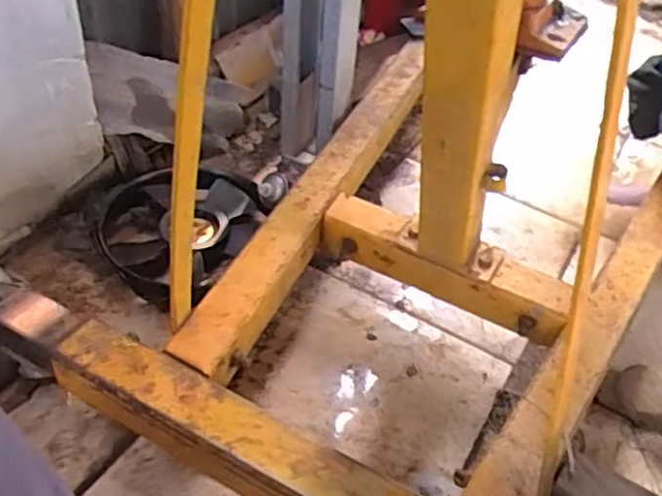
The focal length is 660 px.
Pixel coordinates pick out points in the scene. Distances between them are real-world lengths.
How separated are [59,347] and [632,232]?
827 millimetres

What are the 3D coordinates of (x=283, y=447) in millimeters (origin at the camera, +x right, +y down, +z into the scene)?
(-51, 216, 724)

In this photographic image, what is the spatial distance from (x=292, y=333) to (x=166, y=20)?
2.209 ft

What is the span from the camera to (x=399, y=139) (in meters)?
1.406

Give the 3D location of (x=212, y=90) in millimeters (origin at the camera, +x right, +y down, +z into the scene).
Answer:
(-220, -294, 1253)

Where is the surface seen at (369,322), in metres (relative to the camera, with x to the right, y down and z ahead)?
(0.062, 0.118, 1.056)

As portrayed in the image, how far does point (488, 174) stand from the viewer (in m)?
0.780

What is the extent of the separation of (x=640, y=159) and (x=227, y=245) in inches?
35.91

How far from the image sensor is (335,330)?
1037mm

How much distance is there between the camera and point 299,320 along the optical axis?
3.447 ft

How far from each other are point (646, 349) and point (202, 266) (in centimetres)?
73.3

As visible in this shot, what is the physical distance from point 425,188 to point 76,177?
1.959 feet

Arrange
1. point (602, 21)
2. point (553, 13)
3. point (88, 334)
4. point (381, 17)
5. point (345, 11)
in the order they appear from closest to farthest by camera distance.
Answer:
point (553, 13)
point (88, 334)
point (345, 11)
point (381, 17)
point (602, 21)

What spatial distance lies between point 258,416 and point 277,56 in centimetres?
94.2

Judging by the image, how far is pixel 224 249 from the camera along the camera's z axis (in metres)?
1.096

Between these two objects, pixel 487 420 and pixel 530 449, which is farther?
pixel 487 420

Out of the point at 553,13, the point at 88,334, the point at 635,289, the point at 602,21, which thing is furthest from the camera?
the point at 602,21

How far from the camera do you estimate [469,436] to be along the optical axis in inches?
36.69

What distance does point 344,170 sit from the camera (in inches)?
42.36

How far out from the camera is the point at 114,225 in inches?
43.88

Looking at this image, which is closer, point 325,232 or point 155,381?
point 155,381

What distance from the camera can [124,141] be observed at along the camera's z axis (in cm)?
115.0

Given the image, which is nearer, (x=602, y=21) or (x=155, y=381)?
(x=155, y=381)
